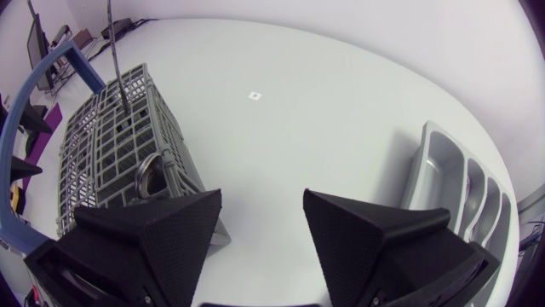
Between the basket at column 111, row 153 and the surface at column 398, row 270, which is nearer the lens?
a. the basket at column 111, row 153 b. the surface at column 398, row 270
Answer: b
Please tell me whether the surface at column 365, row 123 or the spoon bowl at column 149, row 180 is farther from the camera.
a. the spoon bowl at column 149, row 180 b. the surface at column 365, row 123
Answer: b
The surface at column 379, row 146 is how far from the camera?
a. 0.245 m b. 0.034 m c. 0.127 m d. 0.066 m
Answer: a
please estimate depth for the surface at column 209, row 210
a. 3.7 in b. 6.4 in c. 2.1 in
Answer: a
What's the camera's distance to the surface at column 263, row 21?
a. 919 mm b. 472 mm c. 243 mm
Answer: b
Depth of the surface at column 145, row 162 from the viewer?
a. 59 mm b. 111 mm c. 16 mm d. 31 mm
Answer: b
